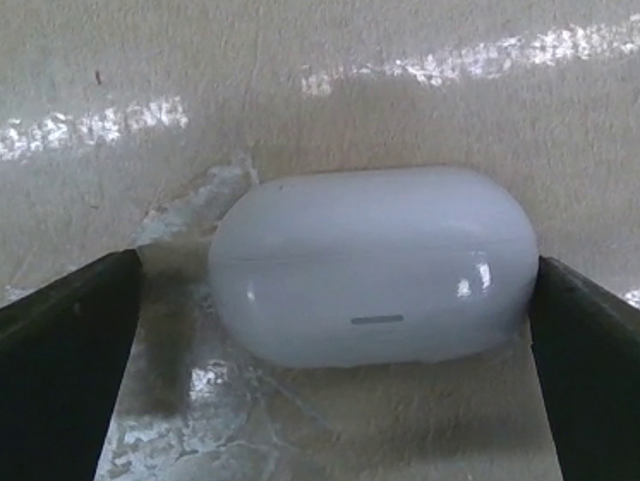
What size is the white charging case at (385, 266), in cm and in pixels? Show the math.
Real span ≈ 6.6 cm
Opposite edges: (209, 278), (538, 257)
Span in pixels = √((538 − 209)² + (278 − 257)²) = 330 px
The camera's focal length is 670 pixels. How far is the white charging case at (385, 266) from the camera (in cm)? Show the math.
Depth = focal length × real span / span in pixels = 670 × 6.6 / 330 = 13.4 cm
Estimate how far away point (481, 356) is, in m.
0.153
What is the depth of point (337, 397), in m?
0.154
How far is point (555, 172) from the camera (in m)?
0.151
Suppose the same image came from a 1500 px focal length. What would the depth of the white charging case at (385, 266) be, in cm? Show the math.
Depth = focal length × real span / span in pixels = 1500 × 6.6 / 330 = 30.0 cm
